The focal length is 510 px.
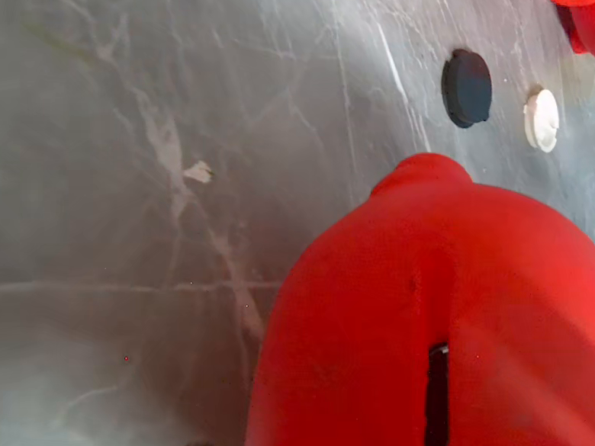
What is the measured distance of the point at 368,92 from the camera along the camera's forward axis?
19.5 cm

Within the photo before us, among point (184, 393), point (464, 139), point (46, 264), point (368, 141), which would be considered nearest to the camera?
point (46, 264)

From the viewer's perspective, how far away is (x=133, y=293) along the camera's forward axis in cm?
14.9

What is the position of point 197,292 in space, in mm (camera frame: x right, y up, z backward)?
(-25, -18, -159)

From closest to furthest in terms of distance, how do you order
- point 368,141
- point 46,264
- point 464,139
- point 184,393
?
1. point 46,264
2. point 184,393
3. point 368,141
4. point 464,139

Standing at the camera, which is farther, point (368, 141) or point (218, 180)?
point (368, 141)

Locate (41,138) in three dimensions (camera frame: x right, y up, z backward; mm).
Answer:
(-54, 18, -134)

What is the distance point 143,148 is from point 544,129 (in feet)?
0.755

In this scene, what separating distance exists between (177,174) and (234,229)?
0.074ft

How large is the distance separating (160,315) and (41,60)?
0.064 meters

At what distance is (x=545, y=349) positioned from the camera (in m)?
0.082

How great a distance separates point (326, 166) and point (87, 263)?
0.253ft

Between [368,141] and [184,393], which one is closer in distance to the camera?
[184,393]

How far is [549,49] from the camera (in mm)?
295

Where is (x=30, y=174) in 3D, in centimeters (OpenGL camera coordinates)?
(-5.5, 1.1, -13.3)

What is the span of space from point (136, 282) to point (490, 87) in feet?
0.584

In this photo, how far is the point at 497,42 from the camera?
25.3 cm

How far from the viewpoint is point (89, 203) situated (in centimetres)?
14.1

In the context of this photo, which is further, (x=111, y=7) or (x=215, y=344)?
(x=215, y=344)

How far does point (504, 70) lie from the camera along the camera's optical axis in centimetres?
25.9

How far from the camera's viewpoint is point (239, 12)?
0.160 m

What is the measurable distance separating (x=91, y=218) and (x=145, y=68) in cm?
3.8

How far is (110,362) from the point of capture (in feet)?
0.482
